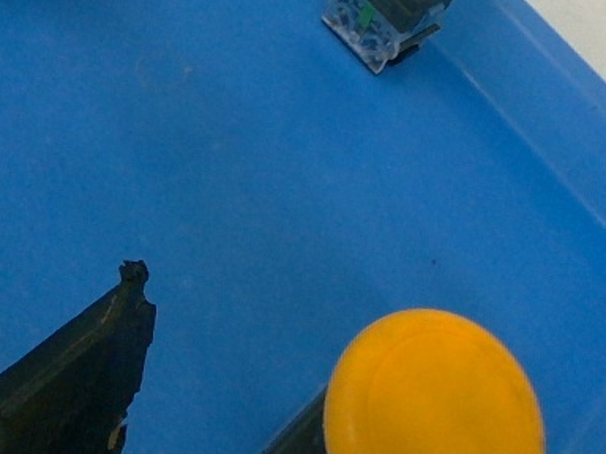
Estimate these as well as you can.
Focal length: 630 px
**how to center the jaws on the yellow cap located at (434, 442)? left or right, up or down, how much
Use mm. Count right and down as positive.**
[4, 16]

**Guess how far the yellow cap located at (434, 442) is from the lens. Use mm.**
96

